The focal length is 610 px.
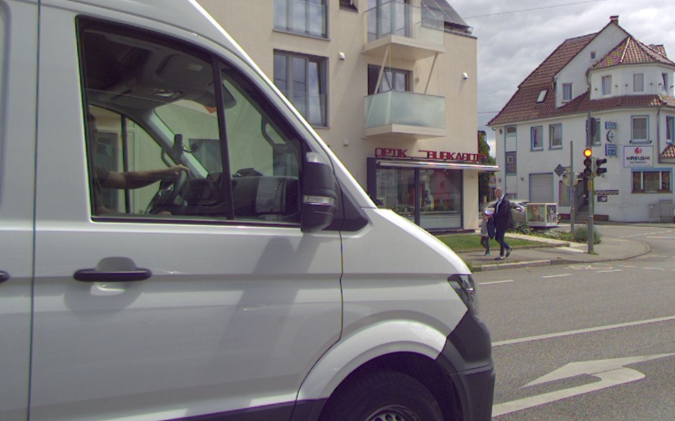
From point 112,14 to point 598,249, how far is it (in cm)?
1881

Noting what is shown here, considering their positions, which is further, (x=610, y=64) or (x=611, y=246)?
(x=610, y=64)

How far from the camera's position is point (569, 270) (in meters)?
13.4

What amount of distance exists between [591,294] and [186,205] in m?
8.92

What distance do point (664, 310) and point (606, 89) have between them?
1451 inches

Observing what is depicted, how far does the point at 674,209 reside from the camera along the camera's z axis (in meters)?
39.0

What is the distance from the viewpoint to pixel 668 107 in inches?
1585

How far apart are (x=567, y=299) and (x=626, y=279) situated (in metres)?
3.04

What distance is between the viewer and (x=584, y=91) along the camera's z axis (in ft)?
140

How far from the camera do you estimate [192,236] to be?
2338 millimetres

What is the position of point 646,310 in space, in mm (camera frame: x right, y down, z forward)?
(4261, 1325, 8365)

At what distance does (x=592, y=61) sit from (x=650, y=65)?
12.3 ft

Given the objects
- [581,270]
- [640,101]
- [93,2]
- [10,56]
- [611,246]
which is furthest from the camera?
[640,101]

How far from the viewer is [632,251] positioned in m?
18.8

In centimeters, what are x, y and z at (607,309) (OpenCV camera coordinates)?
(377, 131, 848)

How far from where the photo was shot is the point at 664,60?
40308mm

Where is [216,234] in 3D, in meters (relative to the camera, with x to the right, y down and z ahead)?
(-0.46, 0.09, 2.38)

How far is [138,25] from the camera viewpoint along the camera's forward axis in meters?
2.31

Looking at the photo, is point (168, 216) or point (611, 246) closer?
point (168, 216)

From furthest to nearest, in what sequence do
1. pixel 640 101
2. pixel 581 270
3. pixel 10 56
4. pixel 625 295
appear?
pixel 640 101
pixel 581 270
pixel 625 295
pixel 10 56

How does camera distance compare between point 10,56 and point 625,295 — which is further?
point 625,295

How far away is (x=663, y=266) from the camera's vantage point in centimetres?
1427

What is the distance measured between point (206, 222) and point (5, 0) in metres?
1.00
